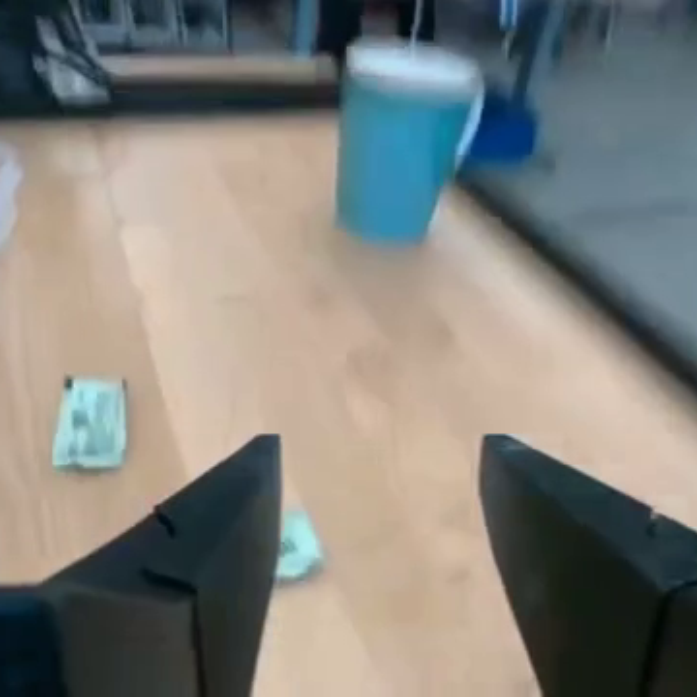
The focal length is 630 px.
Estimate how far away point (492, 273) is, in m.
0.472
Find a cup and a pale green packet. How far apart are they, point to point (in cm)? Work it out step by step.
Cup: at (413, 86), depth: about 40.0 cm
Pale green packet: at (90, 442), depth: about 29.9 cm
Difference in the image plane: about 27.3 cm
Depth difference = 40.0 - 29.9 = 10.1 cm
Straight-line distance = sqrt(difference in the image plane^2 + depth difference^2) = sqrt(27.3^2 + 10.1^2) = 29.1 cm
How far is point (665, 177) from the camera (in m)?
2.854
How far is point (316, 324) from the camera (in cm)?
39.7
